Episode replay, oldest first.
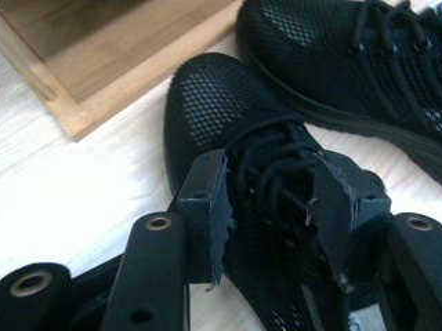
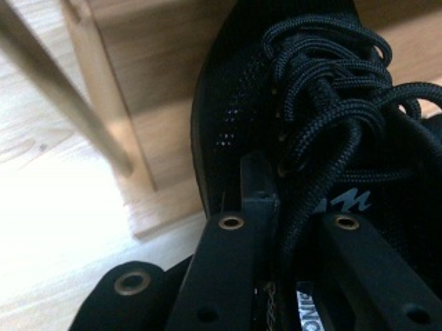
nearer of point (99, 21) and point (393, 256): Point (393, 256)
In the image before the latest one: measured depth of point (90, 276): 0.07 m
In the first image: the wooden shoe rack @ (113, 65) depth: 0.26 m
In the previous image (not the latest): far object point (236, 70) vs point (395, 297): Point (236, 70)
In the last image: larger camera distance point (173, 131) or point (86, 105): Point (173, 131)
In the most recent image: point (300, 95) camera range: 0.10 m
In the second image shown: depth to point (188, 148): 0.20 m
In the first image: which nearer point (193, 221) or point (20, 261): Point (193, 221)
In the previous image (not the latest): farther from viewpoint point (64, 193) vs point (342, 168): Point (64, 193)
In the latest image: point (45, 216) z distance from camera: 0.19 m
